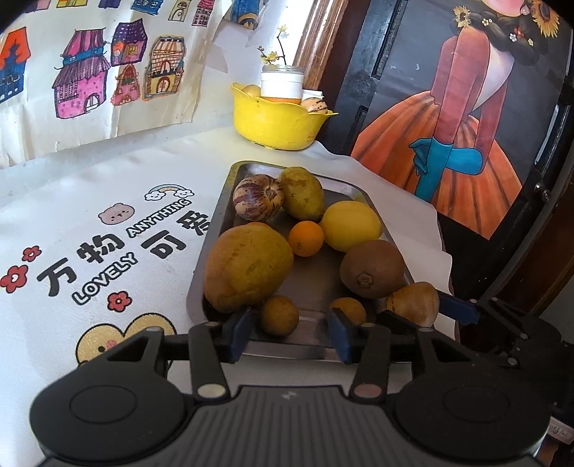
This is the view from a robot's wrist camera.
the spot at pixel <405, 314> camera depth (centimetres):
18
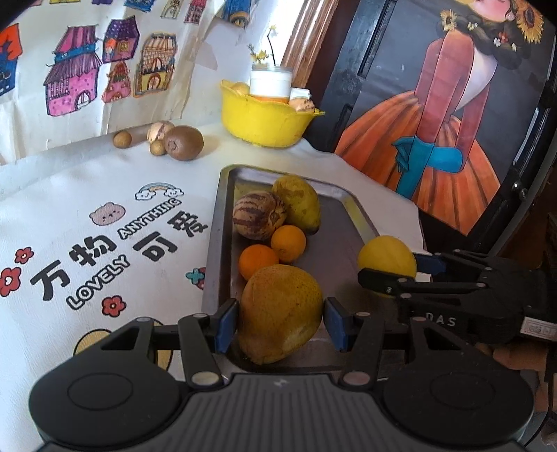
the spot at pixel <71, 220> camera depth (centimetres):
19
